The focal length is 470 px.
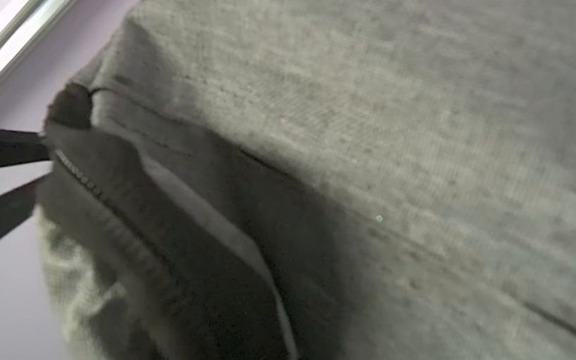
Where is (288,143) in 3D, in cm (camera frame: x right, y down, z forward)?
(0.0, -0.5, 7.3)

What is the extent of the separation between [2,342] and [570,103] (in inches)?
22.05

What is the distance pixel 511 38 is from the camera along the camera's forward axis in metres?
0.06

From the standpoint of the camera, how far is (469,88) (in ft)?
0.20

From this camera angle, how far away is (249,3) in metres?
0.08

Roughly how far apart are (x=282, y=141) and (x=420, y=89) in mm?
22

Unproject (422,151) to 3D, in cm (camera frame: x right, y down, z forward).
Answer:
(1.7, -0.4, 6.4)

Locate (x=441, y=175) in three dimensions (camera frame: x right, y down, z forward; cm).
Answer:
(1.9, -0.1, 6.2)

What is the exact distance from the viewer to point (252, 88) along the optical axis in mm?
78

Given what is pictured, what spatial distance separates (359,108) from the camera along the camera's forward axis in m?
0.07

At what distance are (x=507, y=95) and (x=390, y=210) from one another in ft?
0.07

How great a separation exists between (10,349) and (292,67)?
1.748 ft

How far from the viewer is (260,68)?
78 millimetres

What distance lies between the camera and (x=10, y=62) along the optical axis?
1.248 ft

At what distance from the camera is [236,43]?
80mm

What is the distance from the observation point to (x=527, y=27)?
0.06 m
